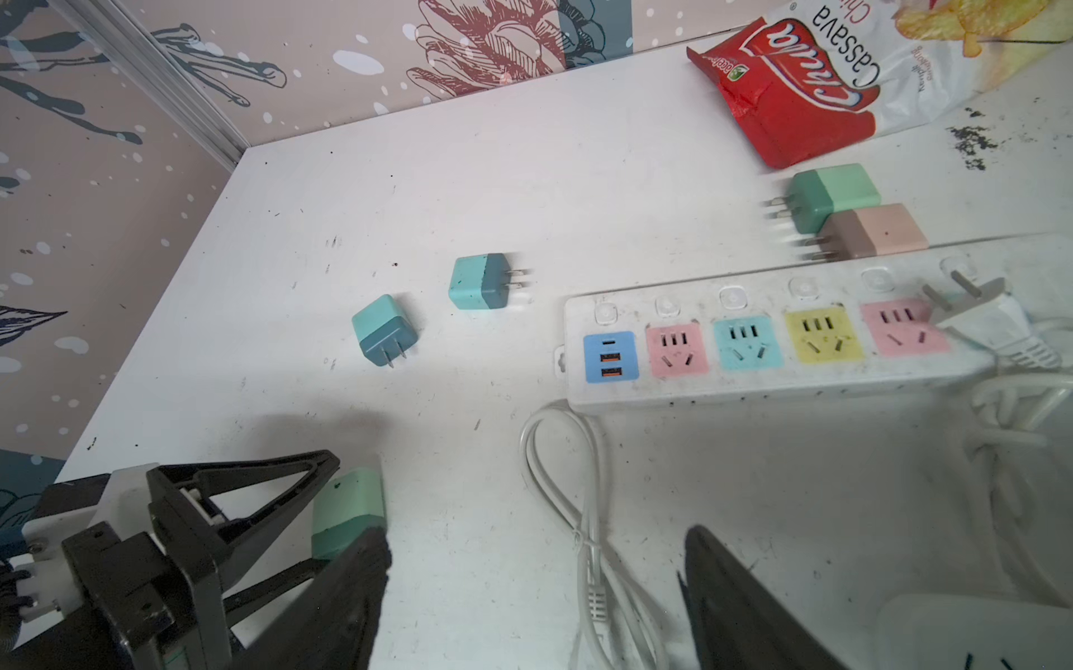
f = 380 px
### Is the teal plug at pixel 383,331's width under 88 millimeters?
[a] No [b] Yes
b

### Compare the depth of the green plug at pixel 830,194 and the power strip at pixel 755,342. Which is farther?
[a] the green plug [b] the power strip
a

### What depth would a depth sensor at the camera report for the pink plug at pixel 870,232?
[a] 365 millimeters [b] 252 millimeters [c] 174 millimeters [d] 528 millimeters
b

